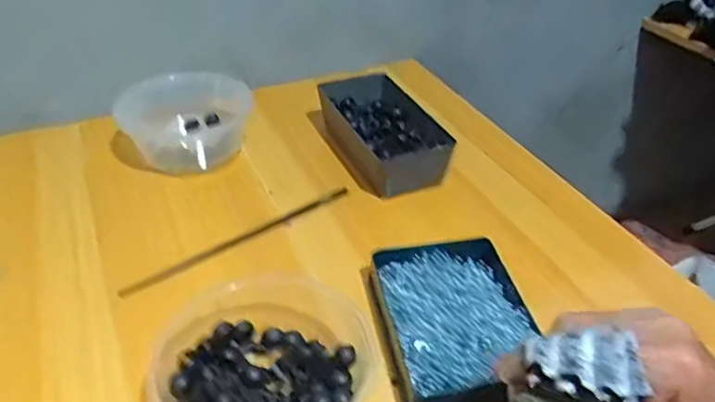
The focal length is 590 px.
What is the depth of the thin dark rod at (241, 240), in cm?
55.8
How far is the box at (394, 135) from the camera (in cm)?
66.0
